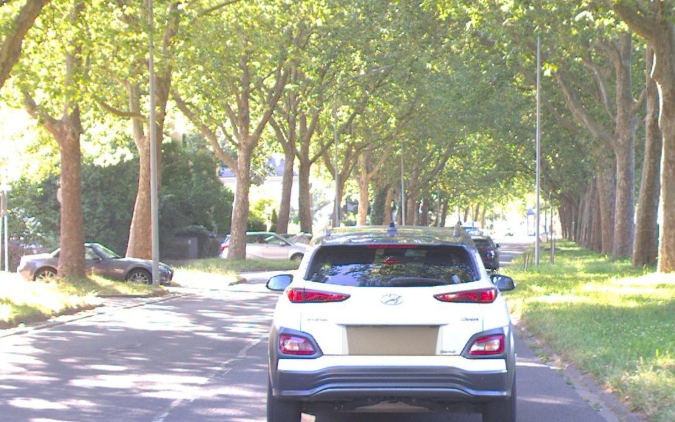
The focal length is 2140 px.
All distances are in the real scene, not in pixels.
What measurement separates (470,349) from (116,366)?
10052 mm

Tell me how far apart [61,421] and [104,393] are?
2.86 m

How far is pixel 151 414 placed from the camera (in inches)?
701

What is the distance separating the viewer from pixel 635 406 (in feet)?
59.3

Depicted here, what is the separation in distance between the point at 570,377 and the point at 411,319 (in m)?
7.63

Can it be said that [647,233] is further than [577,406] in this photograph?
Yes

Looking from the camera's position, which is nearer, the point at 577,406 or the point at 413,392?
the point at 413,392

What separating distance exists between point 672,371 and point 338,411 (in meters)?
6.23

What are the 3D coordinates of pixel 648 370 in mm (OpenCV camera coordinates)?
(3005, 1531, 20632)

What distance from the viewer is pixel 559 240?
72674 mm

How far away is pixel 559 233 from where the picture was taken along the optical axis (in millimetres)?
72750

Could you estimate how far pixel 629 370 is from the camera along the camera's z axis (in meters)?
20.2

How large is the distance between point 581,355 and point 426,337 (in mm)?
10079

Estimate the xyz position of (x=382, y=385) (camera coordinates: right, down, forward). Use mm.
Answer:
(304, 1173, 14479)

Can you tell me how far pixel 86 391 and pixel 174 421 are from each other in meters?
3.12

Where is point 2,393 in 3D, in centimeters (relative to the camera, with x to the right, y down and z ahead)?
(-311, 168, 2000)

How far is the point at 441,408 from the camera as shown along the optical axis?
1493cm

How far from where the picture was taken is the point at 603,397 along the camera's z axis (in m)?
19.3

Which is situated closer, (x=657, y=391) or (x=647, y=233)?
(x=657, y=391)

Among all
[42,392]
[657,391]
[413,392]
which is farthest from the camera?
[42,392]

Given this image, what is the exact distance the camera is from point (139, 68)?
192 feet

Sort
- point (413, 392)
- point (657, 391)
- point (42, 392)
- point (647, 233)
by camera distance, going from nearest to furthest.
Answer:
point (413, 392) → point (657, 391) → point (42, 392) → point (647, 233)

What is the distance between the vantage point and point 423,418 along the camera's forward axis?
15.4m
